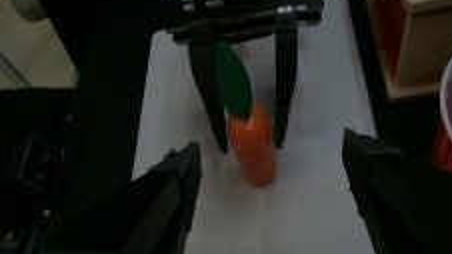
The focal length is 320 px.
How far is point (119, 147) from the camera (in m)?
0.384
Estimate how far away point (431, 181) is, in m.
0.094
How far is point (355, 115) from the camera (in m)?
0.342
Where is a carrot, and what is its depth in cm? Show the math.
Location: (251, 139)
Opposite edges: (235, 151), (271, 142)
Apparent span = sqrt((271 - 235)**2 + (151 - 142)**2) = 37 px
Real span ~ 3.4 cm
Depth = focal length * real span / apparent span = 320 * 3.4 / 37 = 29.4 cm
